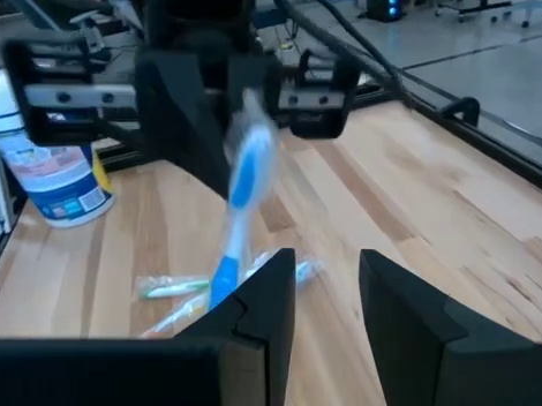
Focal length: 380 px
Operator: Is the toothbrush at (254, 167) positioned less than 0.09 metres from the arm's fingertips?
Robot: Yep.
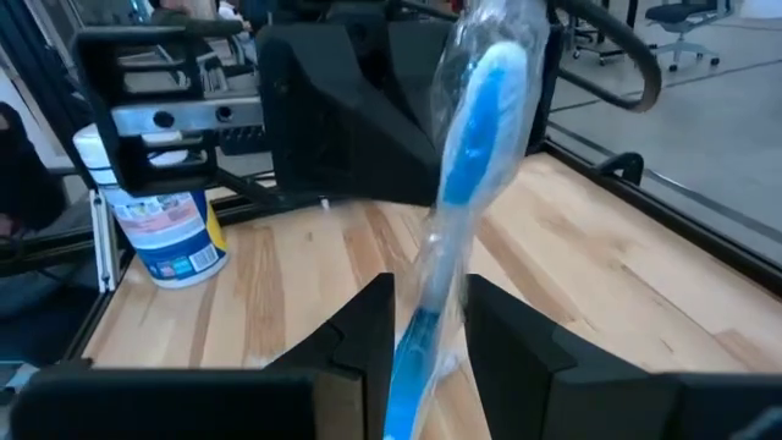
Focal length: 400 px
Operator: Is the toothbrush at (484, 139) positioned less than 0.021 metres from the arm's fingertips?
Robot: Nope.
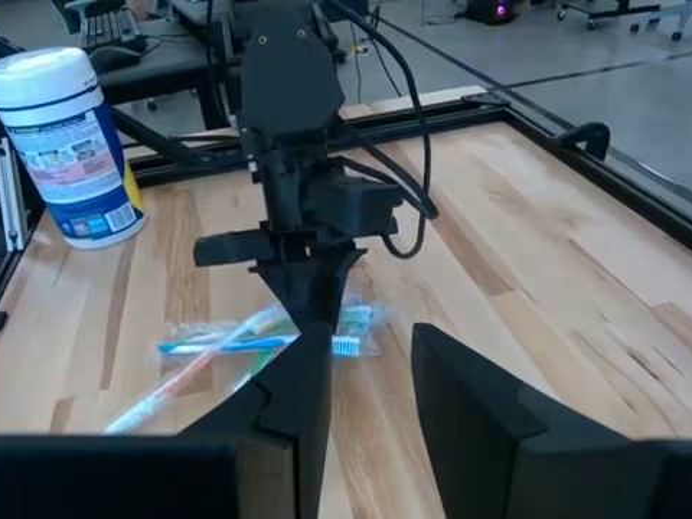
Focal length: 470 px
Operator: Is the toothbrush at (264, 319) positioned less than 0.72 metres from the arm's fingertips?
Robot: Yep.
